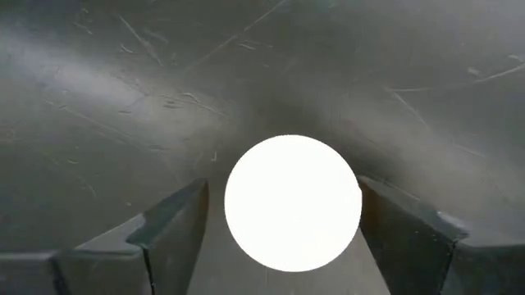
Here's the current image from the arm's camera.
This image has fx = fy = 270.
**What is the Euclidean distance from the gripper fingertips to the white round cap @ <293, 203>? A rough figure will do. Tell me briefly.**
The distance from the fingertips to the white round cap @ <293, 203> is 2 cm.

